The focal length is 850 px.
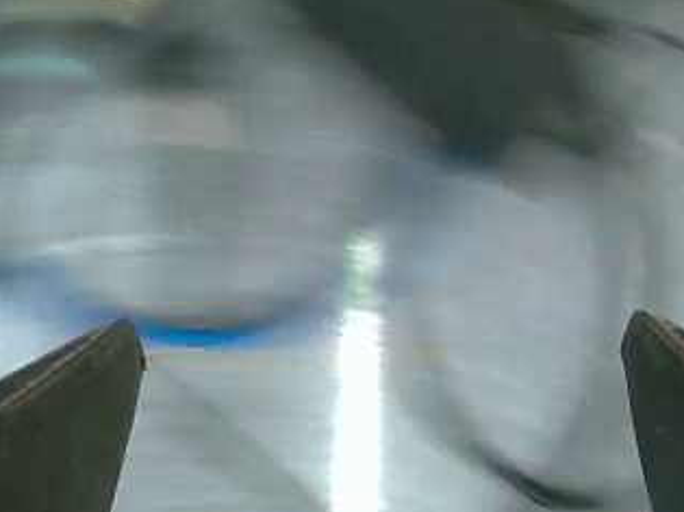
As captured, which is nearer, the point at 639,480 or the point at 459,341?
the point at 459,341

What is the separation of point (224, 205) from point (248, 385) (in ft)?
0.207

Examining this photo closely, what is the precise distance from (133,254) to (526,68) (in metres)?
0.151

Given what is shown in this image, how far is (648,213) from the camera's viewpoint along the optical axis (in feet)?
1.051

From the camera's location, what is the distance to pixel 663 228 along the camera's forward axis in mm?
323

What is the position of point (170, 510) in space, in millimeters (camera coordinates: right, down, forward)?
(-59, 88, 299)

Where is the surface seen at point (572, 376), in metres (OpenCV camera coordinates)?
(0.089, 0.046, 0.324)

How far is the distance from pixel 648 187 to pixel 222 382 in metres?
0.174

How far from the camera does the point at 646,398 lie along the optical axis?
5.36 inches

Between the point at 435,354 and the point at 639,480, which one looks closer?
the point at 435,354

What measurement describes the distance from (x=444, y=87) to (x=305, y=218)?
0.066 m

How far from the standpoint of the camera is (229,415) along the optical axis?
29.8 cm

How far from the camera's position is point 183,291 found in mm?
287

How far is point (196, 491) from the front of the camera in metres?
0.300

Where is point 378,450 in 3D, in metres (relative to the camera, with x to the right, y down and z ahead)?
(0.014, 0.071, 0.312)

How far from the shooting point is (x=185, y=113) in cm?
27.8

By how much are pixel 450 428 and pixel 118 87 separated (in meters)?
0.168

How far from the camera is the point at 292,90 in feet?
0.932

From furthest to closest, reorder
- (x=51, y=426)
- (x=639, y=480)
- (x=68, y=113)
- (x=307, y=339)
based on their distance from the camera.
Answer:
1. (x=639, y=480)
2. (x=307, y=339)
3. (x=68, y=113)
4. (x=51, y=426)

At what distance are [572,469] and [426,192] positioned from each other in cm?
12.6

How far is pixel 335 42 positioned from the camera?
0.284 meters

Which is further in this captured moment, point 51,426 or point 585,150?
point 585,150

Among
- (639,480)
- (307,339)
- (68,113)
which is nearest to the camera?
(68,113)
